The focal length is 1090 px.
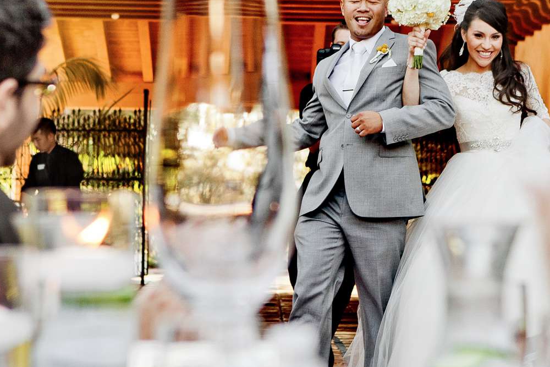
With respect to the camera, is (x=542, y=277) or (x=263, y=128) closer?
(x=263, y=128)

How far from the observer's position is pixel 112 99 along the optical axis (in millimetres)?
17427

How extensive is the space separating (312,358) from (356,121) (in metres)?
3.37

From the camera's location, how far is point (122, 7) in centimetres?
1150

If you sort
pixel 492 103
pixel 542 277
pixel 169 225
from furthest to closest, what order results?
pixel 492 103 > pixel 542 277 > pixel 169 225

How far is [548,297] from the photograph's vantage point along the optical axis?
3.46 meters

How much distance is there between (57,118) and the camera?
14157 mm

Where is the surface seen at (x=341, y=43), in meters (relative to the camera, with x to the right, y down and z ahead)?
(0.29, -0.61, 4.77)

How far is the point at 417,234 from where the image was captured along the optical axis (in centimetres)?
435

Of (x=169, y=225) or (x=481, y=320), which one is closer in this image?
(x=481, y=320)

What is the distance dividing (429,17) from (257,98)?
3782mm

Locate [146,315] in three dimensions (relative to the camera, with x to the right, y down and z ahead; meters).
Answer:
(-0.15, 0.16, 1.35)

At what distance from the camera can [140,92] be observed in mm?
16771

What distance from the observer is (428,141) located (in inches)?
571

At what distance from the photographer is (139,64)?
16.9 m

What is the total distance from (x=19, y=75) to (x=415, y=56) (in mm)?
3131

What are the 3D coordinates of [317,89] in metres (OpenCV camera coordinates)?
(0.17, -0.39, 4.52)

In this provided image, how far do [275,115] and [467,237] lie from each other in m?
0.28

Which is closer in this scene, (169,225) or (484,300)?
(484,300)

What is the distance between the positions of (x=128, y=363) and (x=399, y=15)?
3992 millimetres

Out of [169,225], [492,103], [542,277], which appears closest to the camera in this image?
[169,225]

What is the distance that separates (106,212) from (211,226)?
3.8 inches

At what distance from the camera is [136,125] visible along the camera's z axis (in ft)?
46.9
